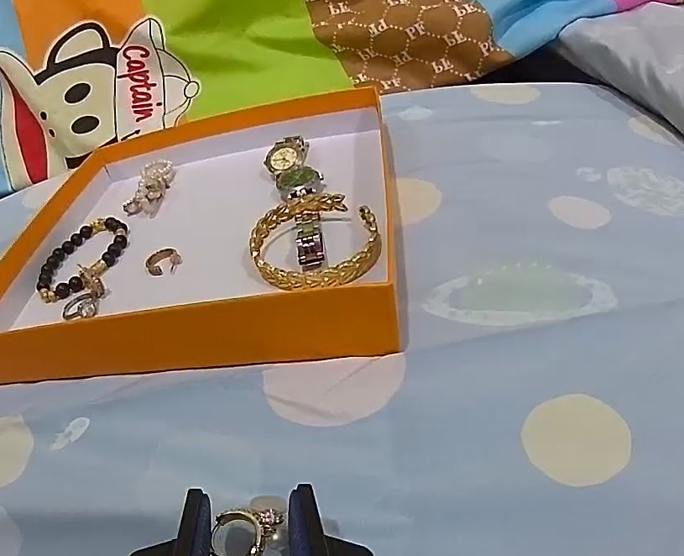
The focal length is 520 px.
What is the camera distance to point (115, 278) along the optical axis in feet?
0.840

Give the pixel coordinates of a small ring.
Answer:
(160, 262)

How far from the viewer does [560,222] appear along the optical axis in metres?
0.224

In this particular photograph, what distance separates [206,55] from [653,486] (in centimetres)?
48.1

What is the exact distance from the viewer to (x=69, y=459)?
165 millimetres

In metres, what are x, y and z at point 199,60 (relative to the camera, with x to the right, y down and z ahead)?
(-0.126, -0.215, 0.459)

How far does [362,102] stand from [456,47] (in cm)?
14.1

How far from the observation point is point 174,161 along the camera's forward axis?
0.353 m

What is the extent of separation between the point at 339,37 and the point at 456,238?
0.954ft

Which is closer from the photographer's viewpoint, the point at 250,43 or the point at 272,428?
the point at 272,428

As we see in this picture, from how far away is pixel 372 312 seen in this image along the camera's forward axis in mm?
170

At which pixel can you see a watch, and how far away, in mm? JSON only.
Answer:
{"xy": [295, 170], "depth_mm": 288}

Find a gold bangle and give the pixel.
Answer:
[315, 241]

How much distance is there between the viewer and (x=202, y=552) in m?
0.087

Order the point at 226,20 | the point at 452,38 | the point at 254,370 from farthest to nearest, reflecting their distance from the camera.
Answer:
the point at 226,20, the point at 452,38, the point at 254,370

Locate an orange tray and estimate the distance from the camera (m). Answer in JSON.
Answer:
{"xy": [181, 338], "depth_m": 0.180}

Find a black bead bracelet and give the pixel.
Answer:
(80, 259)

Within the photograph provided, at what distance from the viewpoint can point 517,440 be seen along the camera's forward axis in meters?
0.144

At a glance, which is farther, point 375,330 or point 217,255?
point 217,255

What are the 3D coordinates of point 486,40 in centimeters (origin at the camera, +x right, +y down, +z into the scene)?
(12.5, -20.0, 39.1)

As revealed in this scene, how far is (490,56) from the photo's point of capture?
1.309 feet

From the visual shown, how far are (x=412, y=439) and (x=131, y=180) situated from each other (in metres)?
0.295
